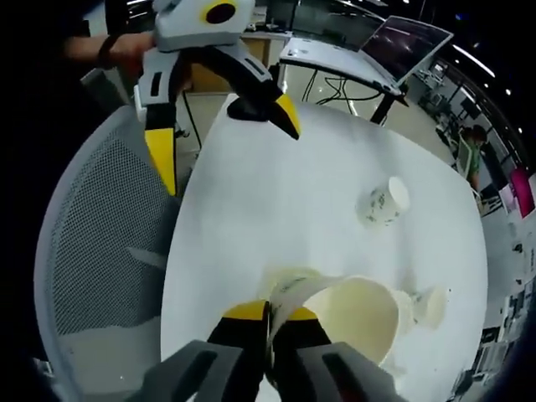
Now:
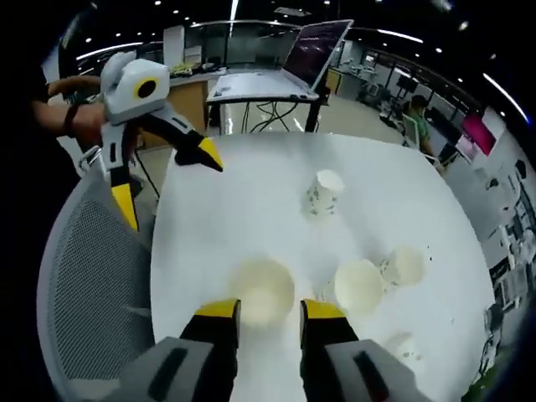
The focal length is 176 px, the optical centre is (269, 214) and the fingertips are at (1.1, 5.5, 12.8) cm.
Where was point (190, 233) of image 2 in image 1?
[230, 197]
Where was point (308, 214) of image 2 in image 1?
[363, 219]
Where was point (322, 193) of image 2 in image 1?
[387, 203]
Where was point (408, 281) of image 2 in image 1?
[428, 322]
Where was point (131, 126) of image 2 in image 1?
[185, 58]
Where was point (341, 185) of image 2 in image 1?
[407, 202]
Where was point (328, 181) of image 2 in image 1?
[397, 192]
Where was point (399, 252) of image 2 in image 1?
[435, 290]
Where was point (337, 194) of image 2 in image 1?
[400, 210]
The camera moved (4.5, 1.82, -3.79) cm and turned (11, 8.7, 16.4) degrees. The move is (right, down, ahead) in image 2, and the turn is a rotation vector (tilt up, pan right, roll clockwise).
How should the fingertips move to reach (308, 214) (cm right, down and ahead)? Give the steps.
In image 1: (363, 219)
Lens distortion: too large to triangulate
Depth ≈ 32.6 cm
Right of the camera ≈ 7.4 cm
Down from the camera ≈ 0.1 cm
From the fingertips = (right, down, depth) - fingertips = (7.4, 0.1, 32.6) - (1.1, 5.5, 12.8) = (6.3, -5.4, 19.8) cm
Between the fingers? no
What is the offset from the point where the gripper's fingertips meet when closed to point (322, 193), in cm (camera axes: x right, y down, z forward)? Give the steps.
In image 1: (387, 203)
Lens distortion: too large to triangulate
Depth ≈ 27.5 cm
Right of the camera ≈ 8.7 cm
Down from the camera ≈ -3.3 cm
From the fingertips = (right, down, depth) - fingertips = (8.7, -3.3, 27.5) - (1.1, 5.5, 12.8) = (7.6, -8.8, 14.7) cm
Between the fingers? no
